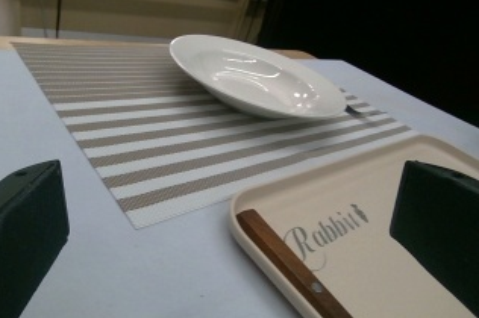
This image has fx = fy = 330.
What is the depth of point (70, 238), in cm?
17.9
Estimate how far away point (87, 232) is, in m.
0.185
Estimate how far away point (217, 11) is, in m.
1.868
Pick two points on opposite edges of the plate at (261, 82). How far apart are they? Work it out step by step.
Actual span: about 19.7 cm
Edge pixels: (170, 52), (343, 109)
Apparent span = sqrt((343 - 170)^2 + (109 - 52)^2) = 182 px
